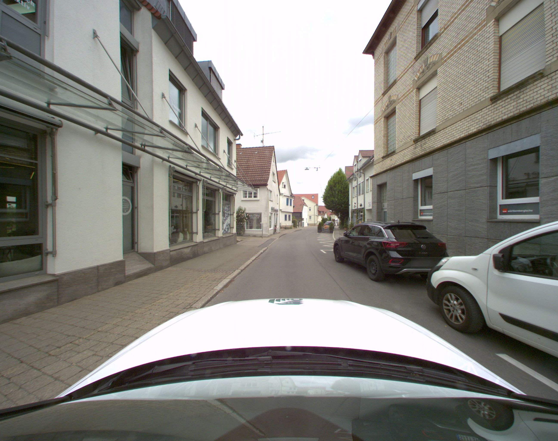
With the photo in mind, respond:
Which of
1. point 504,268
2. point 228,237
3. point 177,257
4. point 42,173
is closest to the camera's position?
point 504,268

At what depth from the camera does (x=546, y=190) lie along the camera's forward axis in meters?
4.53

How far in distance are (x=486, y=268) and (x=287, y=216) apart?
1412 inches

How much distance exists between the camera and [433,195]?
7.65 metres

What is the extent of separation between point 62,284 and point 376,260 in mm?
6453

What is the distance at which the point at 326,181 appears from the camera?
121 feet

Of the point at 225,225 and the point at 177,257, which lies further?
the point at 225,225

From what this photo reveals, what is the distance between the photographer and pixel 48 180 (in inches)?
142

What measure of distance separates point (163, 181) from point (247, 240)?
10942 millimetres

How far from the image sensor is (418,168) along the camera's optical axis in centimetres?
845

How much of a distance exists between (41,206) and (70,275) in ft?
4.11

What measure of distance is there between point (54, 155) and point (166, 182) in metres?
2.90

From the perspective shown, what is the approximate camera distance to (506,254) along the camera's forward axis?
2.49m

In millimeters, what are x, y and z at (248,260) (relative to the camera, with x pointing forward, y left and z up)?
(8204, 1349, -1587)

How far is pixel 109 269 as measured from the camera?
14.7 feet

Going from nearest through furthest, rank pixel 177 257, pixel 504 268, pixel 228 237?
1. pixel 504 268
2. pixel 177 257
3. pixel 228 237

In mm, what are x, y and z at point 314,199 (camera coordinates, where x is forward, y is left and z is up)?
(78344, -11882, 7323)

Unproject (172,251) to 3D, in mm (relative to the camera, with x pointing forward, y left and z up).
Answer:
(6767, 3563, -1026)

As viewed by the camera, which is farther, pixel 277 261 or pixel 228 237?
pixel 228 237

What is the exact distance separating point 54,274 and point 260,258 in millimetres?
6180

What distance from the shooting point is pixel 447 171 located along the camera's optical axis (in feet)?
23.1

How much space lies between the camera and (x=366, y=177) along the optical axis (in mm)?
24718

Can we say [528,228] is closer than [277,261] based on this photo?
Yes
